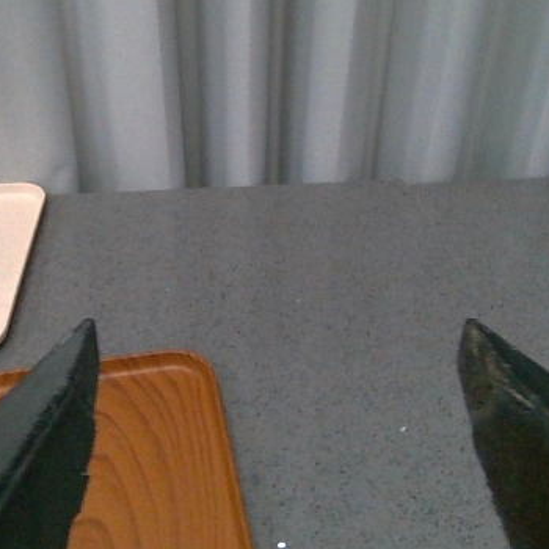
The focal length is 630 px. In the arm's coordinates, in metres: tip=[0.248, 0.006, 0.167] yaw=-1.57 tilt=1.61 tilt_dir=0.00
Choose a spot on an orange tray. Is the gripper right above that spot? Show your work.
Orange tray: at (163, 501)
Going straight down, the gripper lands: below the image
Error right in the image ≈ -0.047 m
Error up in the image ≈ 0.170 m
Image right, in the arm's axes = (cos(yaw), sin(yaw)) = (cos(-1.57), sin(-1.57)) = (0.001, -1.000)
Image up, in the arm's axes = (-sin(yaw), cos(yaw)) = (1.000, 0.001)
Move = error right × image right + error up × image up = -0.047 × (0.001, -1.000) + 0.170 × (1.000, 0.001) = (0.170, 0.047) m
Goal = tip + move = (0.248, 0.006) + (0.170, 0.047) = (0.418, 0.053) m
Length of the move = √(0.170² + 0.047²) = 0.176 m
Lined up (within 0.02 m)? 0.176 ≥ 0.02, so no
